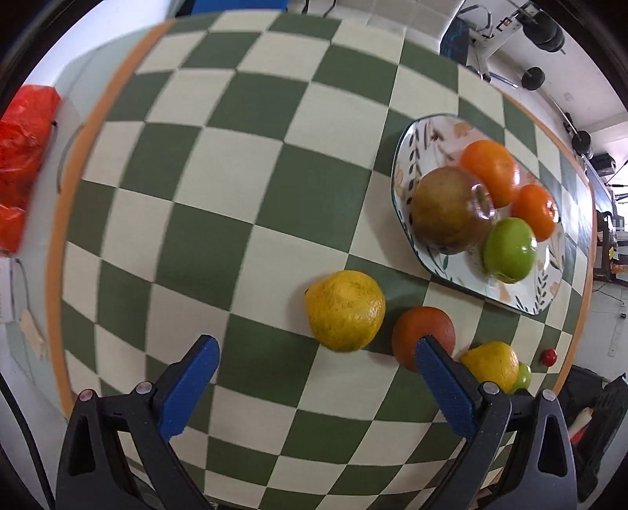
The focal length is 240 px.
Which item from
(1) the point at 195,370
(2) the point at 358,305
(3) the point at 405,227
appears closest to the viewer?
(1) the point at 195,370

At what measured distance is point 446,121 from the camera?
0.171 meters

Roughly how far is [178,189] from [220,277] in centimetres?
9.0

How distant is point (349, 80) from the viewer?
18.7cm

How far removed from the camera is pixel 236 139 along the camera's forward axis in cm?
18.3

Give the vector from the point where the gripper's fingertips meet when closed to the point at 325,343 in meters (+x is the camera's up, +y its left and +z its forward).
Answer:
(-0.017, -0.007, 0.023)

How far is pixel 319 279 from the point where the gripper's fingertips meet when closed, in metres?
0.069

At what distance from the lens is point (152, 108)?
173 mm

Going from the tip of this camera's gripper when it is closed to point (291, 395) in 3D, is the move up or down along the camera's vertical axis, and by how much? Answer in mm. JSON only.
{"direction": "down", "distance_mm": 84}

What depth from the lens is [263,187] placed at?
188 mm

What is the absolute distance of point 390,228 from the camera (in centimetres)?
19.7

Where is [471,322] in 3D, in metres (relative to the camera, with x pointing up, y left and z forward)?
(-0.059, -0.163, 0.209)

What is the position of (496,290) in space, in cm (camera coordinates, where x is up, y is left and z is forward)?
(-2.4, -17.7, 18.6)

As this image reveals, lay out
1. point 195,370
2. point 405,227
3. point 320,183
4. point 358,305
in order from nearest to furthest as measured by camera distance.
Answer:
point 195,370 < point 358,305 < point 405,227 < point 320,183

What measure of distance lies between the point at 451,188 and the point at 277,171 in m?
0.136

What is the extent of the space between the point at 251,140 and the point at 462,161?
187 millimetres

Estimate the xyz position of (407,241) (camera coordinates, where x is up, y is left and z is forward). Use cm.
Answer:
(2.2, -8.0, 19.9)

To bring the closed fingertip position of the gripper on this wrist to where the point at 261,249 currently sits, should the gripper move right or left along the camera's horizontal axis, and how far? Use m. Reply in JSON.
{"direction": "left", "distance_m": 0.043}

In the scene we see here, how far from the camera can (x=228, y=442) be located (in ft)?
0.645

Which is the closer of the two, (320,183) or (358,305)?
(358,305)

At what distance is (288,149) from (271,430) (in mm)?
268

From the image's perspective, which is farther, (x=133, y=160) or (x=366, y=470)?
(x=366, y=470)

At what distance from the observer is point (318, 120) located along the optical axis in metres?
0.188

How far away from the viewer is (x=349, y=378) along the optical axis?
20.1 cm

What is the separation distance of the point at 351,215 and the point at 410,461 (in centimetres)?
30.8

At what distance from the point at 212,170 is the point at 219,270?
3.41 inches

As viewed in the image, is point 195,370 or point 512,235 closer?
point 195,370
